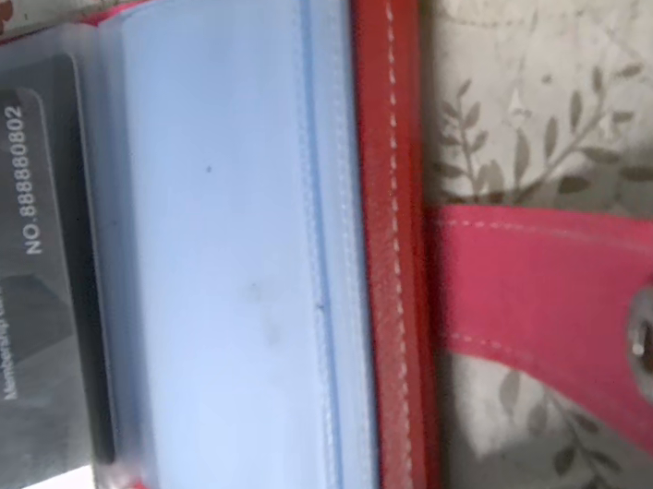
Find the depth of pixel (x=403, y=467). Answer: 10 cm.
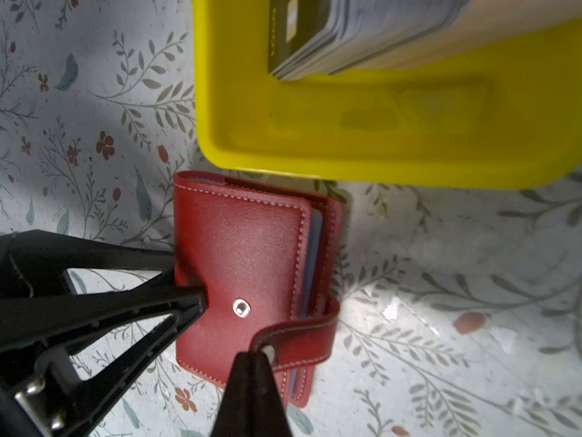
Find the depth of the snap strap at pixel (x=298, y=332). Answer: 10 cm.
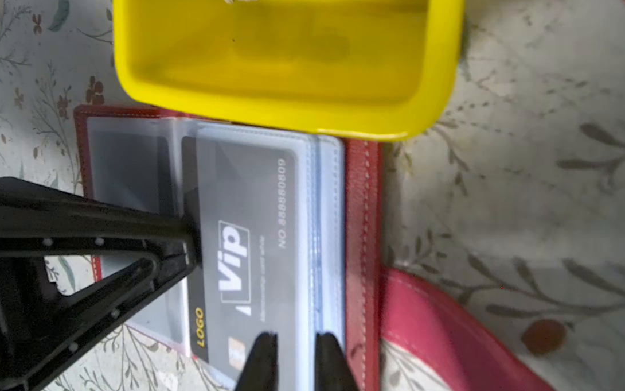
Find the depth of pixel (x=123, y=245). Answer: 14 cm.
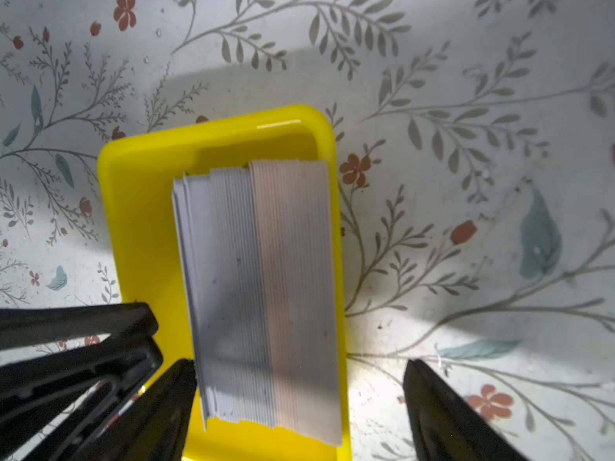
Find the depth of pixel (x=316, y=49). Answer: 11 cm.
